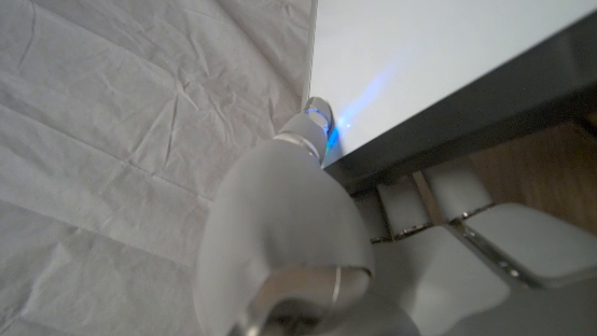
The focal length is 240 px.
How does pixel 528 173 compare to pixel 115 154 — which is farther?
pixel 115 154

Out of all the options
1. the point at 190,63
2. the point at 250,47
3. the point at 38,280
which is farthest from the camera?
the point at 250,47

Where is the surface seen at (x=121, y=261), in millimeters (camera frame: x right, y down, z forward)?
(-267, 131, 365)

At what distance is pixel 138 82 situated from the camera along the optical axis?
49.9 cm

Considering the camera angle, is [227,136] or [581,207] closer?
[581,207]

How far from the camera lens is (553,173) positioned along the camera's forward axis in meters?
0.108

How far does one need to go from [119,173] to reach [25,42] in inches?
11.07

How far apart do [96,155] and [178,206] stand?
15.0cm

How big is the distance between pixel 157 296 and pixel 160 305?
1.2 centimetres

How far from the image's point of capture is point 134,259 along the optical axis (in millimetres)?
373

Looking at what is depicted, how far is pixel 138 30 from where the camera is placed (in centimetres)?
55.6

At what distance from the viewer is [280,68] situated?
0.663m

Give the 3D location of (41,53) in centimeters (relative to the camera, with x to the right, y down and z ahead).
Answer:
(-45.7, -18.6, 46.0)

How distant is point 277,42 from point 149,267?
0.611 m

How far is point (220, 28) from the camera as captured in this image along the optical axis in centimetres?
63.4

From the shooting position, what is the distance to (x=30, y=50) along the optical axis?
457mm

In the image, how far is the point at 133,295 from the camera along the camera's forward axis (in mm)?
352

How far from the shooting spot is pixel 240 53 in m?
0.618

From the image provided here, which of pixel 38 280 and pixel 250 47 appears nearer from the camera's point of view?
pixel 38 280

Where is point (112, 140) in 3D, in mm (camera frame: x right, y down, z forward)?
(-325, -43, 438)

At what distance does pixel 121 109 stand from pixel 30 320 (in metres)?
0.319

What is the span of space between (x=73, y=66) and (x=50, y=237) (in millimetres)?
295

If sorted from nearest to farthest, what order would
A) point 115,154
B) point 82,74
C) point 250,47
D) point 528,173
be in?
point 528,173 < point 115,154 < point 82,74 < point 250,47
